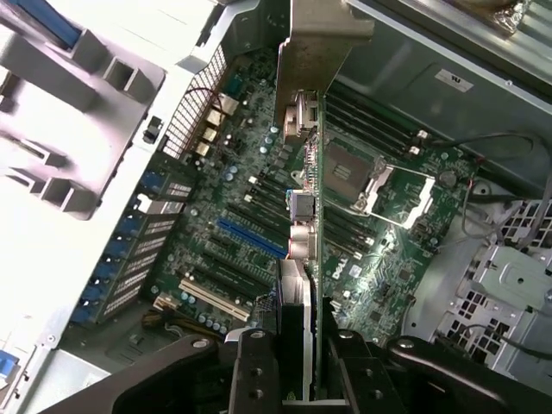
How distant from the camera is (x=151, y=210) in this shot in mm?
289

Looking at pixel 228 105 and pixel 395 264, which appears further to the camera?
pixel 395 264

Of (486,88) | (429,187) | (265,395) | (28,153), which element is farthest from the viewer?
(28,153)

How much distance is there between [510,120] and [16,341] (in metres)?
0.456

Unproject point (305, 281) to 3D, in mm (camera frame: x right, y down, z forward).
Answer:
(12, 26, 128)

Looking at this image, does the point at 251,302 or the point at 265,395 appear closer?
the point at 265,395

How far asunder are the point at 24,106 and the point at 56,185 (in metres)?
0.115

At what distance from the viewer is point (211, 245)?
0.393 m

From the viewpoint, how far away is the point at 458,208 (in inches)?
15.78

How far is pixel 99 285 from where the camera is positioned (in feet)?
0.915

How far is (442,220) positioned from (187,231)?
300mm

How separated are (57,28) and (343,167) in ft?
1.088

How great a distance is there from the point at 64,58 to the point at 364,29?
405 mm

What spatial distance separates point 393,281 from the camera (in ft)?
1.306

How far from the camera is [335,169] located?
1.292 feet

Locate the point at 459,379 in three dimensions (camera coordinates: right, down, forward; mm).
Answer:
(47, 43, 85)

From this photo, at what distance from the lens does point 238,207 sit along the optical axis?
387 millimetres

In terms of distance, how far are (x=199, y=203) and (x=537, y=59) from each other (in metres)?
0.468

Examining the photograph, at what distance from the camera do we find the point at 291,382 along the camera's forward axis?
0.372 ft

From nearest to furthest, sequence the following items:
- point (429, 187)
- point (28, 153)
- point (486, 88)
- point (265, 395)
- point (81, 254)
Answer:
point (265, 395) < point (81, 254) < point (486, 88) < point (429, 187) < point (28, 153)

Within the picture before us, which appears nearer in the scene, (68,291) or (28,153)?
(68,291)

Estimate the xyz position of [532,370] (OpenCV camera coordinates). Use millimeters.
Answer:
(247, 153, 322)

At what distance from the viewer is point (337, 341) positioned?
0.355ft
